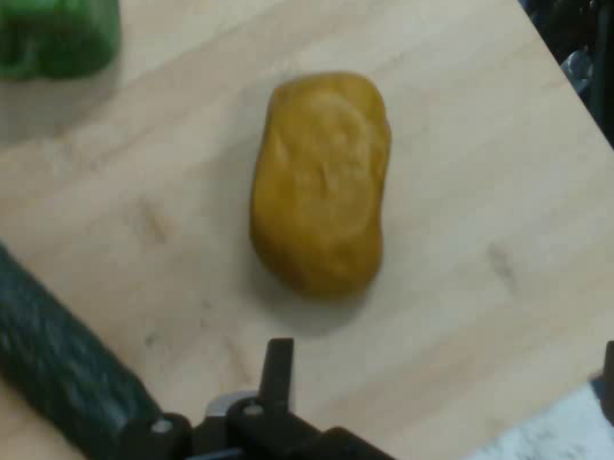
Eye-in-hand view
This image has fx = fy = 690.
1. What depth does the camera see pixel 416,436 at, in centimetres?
30.2 centimetres
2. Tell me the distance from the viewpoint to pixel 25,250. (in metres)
0.312 metres
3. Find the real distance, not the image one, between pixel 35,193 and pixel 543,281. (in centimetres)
23.1 centimetres
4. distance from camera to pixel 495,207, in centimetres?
31.5 centimetres
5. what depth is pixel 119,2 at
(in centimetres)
32.8 centimetres
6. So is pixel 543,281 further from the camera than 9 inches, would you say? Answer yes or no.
yes
